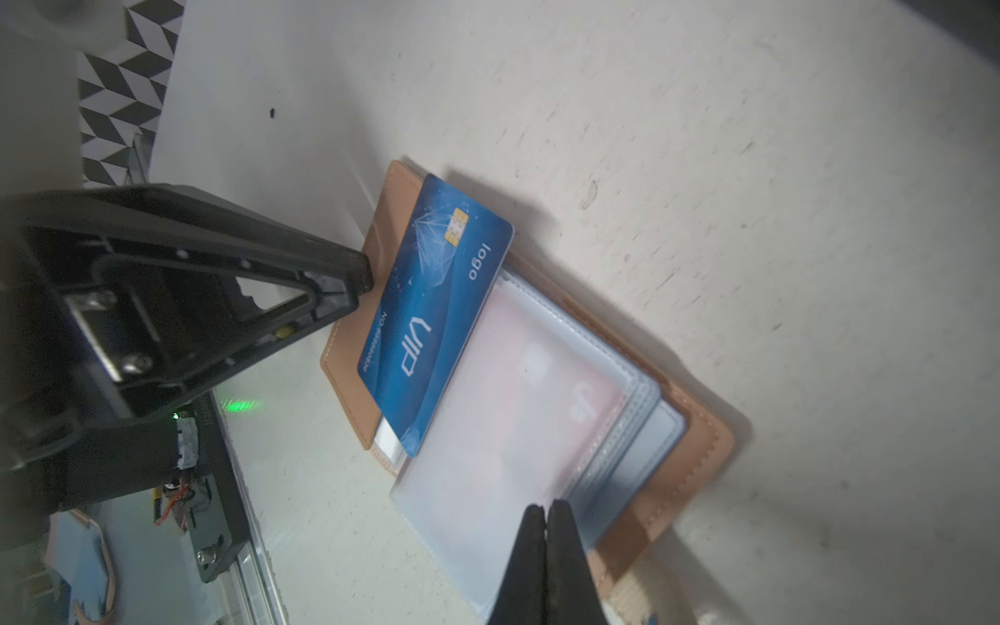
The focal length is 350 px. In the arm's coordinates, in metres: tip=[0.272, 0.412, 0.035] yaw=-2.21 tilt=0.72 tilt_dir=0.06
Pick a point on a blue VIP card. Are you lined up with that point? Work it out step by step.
Blue VIP card: at (456, 239)
Spot straight below the gripper: (538, 501)
Error right in the picture ≈ -0.022 m
Error up in the picture ≈ 0.075 m
Picture right, in the arm's axes = (cos(yaw), sin(yaw)) = (cos(-2.21), sin(-2.21)) = (-0.597, -0.803)
Picture up, in the arm's axes = (-sin(yaw), cos(yaw)) = (0.803, -0.597)
Move = error right · picture right + error up · picture up = -0.022 · (-0.597, -0.803) + 0.075 · (0.803, -0.597) = (0.073, -0.027) m
Target = tip + move = (0.272, 0.412) + (0.073, -0.027) = (0.345, 0.385) m
Distance to move = √(0.073² + (-0.027)²) = 0.078 m
Lined up (within 0.02 m)? 0.078 ≥ 0.02, so no
